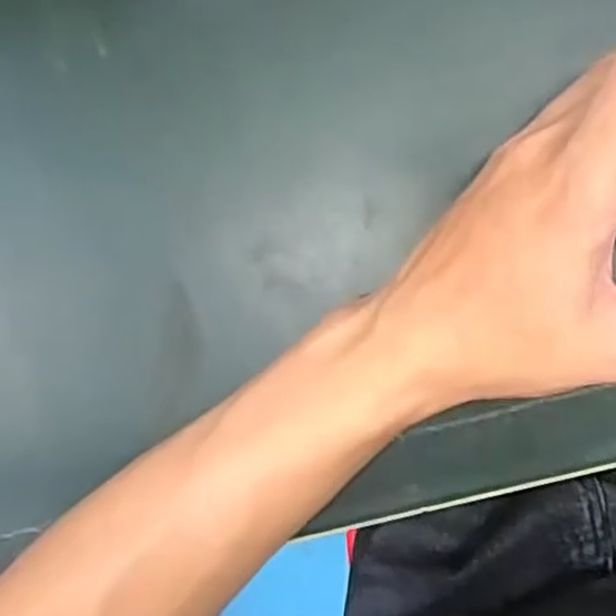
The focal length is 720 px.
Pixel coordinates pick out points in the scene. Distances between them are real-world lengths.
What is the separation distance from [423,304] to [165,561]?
0.394ft

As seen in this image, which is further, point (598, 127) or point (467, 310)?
point (467, 310)

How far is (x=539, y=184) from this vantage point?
0.198m

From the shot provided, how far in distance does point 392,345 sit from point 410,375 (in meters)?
0.011

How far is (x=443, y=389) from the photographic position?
23.4 centimetres

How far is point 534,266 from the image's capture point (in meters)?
0.202

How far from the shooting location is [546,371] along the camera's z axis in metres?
0.221

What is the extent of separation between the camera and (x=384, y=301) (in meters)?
0.246

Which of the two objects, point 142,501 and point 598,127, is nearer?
point 598,127

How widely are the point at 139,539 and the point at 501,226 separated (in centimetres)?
15.8

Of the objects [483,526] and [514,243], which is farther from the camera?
[483,526]

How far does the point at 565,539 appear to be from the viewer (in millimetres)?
418

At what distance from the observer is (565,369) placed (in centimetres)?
21.8

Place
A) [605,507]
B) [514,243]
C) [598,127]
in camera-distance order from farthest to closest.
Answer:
[605,507] > [514,243] > [598,127]

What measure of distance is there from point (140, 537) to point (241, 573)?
0.125ft

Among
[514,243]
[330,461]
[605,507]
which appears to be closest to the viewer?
[514,243]

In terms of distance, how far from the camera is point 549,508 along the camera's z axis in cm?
40.6

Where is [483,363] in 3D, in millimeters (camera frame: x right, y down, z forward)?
(55, 16, 226)

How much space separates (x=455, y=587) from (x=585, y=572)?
0.076 meters

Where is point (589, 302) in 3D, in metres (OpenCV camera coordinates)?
(0.083, -0.002, 0.207)

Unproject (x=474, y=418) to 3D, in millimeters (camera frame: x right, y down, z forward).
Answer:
(64, 41, 277)

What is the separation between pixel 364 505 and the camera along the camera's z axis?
287 millimetres

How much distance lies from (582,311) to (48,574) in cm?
20.6
